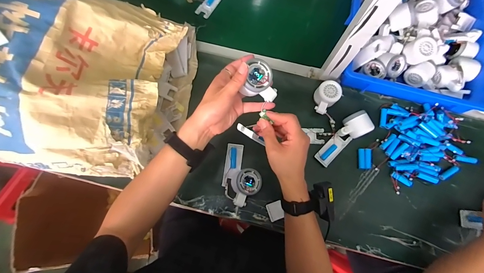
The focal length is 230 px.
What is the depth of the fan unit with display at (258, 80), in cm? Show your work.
Edge pixels: (258, 58), (248, 96)
Physical size ≈ 7.2 cm
Size in the image = √((258 - 248)² + (96 - 58)²) = 39 px
Depth = focal length · physical size / size in the image = 230 · 7.2 / 39 = 42.5 cm
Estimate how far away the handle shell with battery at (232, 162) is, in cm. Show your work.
Edge pixels: (231, 143), (224, 186)
Physical size ≈ 10.6 cm
Size in the image = √((231 - 224)² + (186 - 143)²) = 44 px
Depth = focal length · physical size / size in the image = 230 · 10.6 / 44 = 55.4 cm
